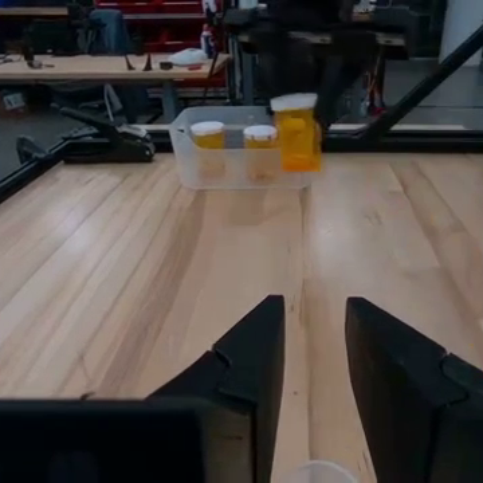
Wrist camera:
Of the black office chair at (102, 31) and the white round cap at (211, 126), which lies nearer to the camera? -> The white round cap, it seems.
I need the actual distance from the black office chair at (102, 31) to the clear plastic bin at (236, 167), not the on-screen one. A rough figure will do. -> Around 121 inches.
